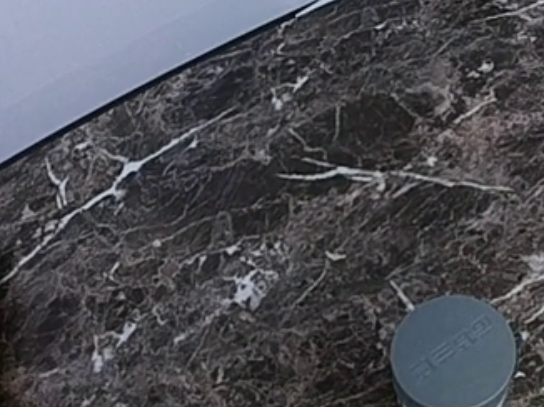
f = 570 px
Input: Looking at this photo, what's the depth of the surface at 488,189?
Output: 14.8 in, roughly.
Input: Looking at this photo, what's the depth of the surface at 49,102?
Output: 21.0 in, roughly.
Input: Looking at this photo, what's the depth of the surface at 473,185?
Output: 15.0 in, roughly.
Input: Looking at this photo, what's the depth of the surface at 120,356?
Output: 14.8 in, roughly.
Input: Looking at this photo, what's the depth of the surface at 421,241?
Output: 14.5 in, roughly.
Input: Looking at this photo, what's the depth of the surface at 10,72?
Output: 19.4 in, roughly.
